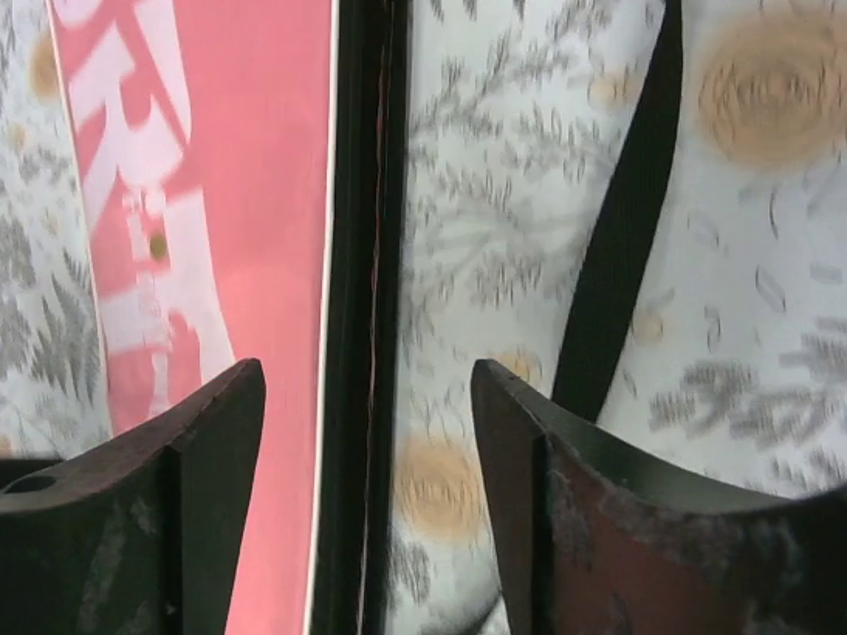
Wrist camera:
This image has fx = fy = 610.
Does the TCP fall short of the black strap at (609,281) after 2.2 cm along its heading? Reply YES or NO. YES
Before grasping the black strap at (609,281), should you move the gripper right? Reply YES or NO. YES
